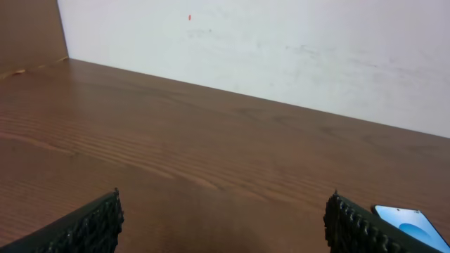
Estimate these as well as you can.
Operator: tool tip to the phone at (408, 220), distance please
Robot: 0.349 metres
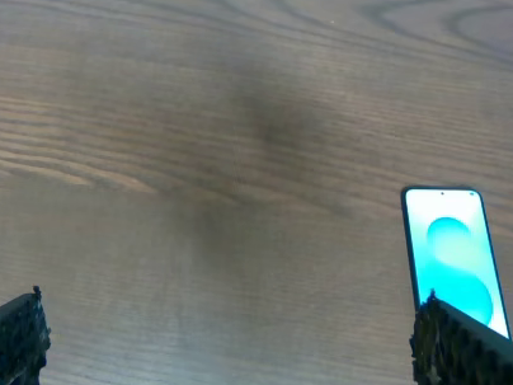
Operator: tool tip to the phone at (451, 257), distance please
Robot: 0.334 metres
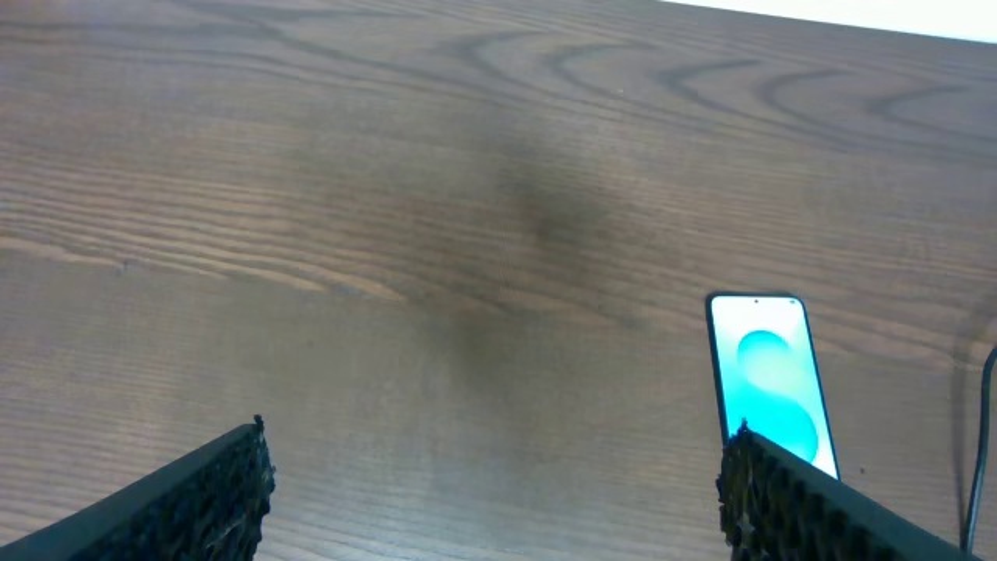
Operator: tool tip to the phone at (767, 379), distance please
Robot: 0.334 metres
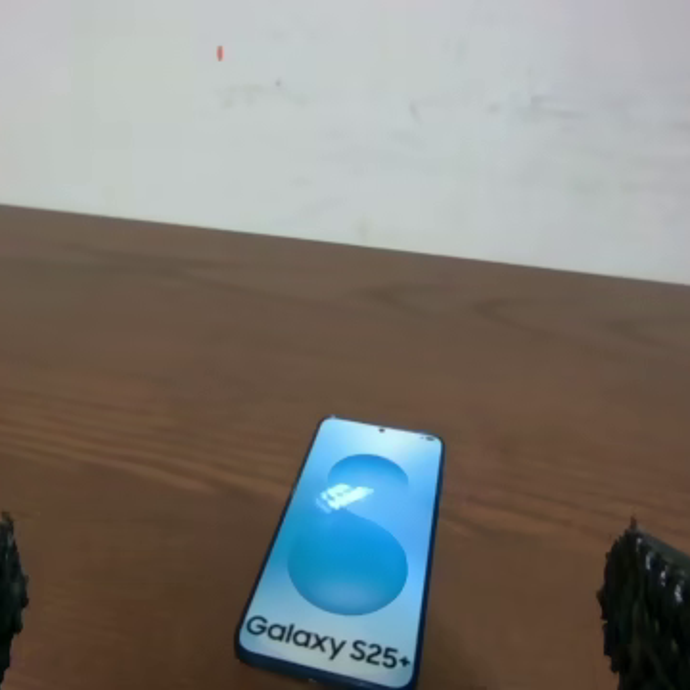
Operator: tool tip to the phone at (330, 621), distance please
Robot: 0.185 metres
